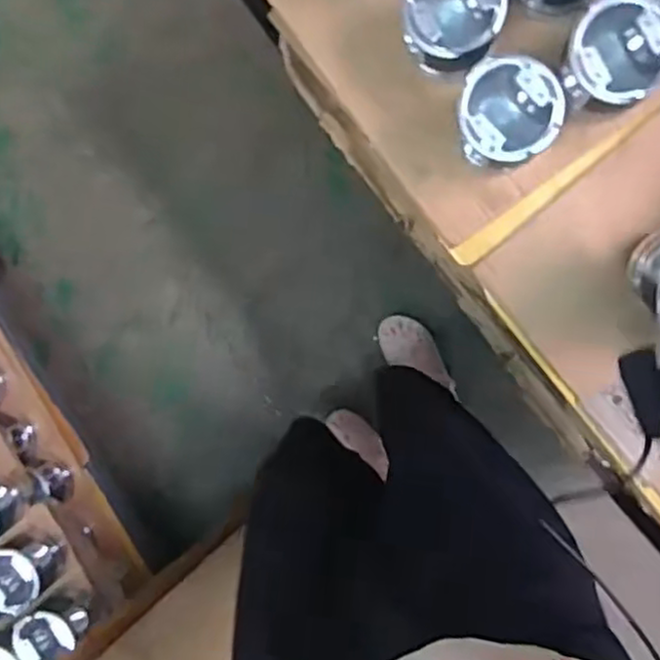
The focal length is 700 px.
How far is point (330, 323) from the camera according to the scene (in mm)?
1394

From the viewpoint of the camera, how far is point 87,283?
1.426 metres

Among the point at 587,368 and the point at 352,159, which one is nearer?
the point at 587,368

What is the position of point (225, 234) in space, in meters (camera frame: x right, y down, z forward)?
(-0.205, -0.188, 1.377)

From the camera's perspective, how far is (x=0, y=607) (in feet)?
3.594

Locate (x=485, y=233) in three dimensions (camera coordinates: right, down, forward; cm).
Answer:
(17.7, -10.9, 78.9)

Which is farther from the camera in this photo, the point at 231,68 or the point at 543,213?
the point at 231,68

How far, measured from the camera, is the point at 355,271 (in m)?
1.368

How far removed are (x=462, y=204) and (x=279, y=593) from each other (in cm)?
46.4

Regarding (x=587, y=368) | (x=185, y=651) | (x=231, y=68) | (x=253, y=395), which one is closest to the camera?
(x=587, y=368)

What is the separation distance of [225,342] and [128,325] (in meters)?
0.199

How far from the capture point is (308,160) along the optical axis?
1.320 meters

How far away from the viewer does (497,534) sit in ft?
2.076

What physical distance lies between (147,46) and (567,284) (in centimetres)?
97.5

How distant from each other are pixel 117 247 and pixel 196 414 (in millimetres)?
380

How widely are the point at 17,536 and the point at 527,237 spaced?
89.3 centimetres

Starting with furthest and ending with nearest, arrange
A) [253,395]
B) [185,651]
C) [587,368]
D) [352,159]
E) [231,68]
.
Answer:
[253,395] → [231,68] → [352,159] → [185,651] → [587,368]

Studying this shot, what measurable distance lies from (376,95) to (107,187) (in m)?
0.808

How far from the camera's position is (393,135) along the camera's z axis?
79.5cm

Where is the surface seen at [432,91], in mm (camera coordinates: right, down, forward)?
(116, -268, 783)

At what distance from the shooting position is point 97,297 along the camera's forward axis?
1.423m

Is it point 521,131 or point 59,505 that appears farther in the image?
point 59,505

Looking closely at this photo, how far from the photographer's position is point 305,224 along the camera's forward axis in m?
1.360
